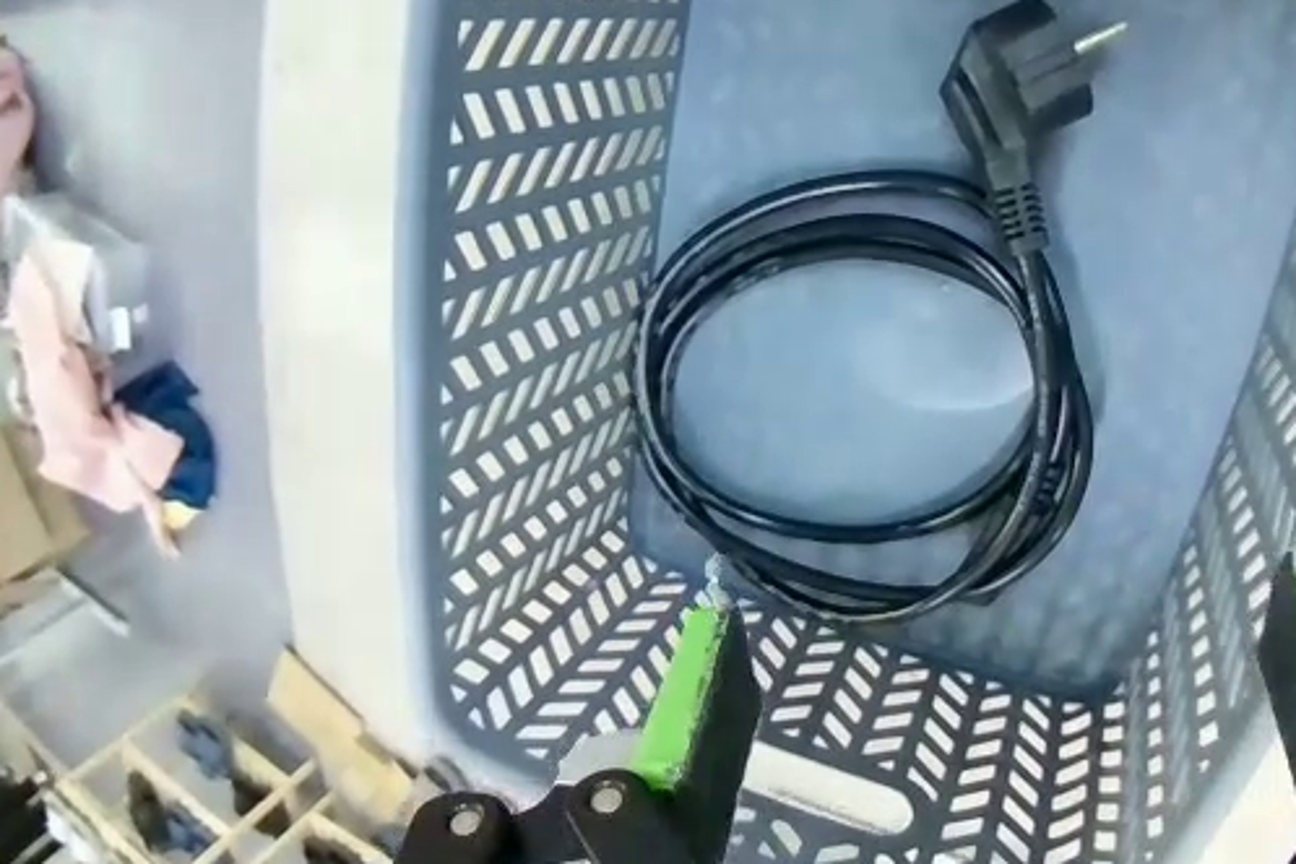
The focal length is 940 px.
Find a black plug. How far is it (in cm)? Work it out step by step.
Location: (1018, 76)
Endpoints: (942, 91), (1055, 132)
Apparent size = sqrt((1055 - 942)^2 + (132 - 91)^2) = 120 px
Physical size ≈ 3.2 cm
Depth = focal length * physical size / apparent size = 940 * 3.2 / 120 = 25.1 cm
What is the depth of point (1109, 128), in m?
0.264
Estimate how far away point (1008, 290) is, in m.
0.274
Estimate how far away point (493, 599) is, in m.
0.290
